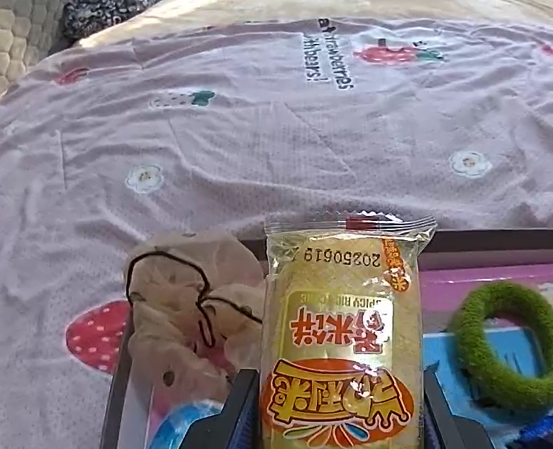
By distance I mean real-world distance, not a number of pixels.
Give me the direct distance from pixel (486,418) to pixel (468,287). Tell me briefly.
Approximately 87 millimeters.
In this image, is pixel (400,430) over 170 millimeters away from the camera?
no
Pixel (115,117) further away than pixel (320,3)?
no
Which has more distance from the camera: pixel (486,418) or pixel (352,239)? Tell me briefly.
Farther: pixel (486,418)
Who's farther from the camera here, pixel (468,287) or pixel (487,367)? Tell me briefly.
The more distant is pixel (468,287).
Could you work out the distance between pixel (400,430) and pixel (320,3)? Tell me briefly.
About 861 millimeters, straight-line.
